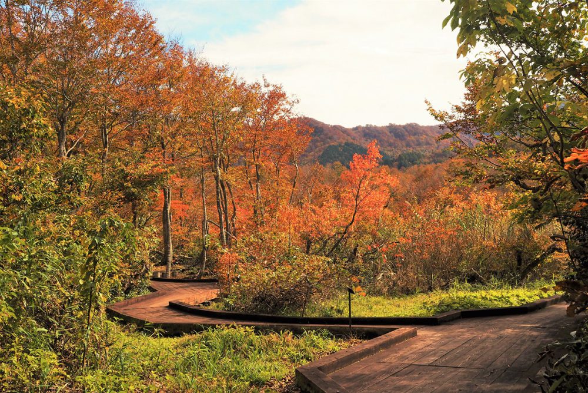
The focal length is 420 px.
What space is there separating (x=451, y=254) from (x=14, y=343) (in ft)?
32.3

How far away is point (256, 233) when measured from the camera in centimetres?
1109

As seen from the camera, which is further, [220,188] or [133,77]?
[220,188]

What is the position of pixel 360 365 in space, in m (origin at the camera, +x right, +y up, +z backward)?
(0.75, -1.88, -4.67)

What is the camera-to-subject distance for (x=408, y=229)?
1176cm

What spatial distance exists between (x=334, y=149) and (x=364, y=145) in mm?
7381

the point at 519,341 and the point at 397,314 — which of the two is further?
the point at 397,314

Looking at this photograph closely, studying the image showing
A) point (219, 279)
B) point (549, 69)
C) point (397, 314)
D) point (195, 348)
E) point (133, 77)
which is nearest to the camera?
point (549, 69)

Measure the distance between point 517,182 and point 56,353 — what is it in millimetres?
6090

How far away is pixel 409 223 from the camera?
12.2 m

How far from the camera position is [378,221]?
41.3 ft

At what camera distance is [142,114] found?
15.3m

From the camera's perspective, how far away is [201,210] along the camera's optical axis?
86.5 ft

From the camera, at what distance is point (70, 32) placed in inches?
454

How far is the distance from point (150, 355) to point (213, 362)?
90 centimetres

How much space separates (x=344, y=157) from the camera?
232 feet

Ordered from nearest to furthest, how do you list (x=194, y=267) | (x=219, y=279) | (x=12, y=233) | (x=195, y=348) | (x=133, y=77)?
(x=12, y=233), (x=195, y=348), (x=219, y=279), (x=133, y=77), (x=194, y=267)

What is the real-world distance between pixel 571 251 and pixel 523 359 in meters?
1.24

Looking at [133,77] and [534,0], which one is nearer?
[534,0]

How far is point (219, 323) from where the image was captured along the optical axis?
7.88 meters

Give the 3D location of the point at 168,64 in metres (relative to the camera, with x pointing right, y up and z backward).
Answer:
(-4.62, 4.85, -15.38)

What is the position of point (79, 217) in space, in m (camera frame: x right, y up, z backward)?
(-2.92, -0.29, -5.70)

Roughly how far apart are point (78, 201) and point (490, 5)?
7213 mm
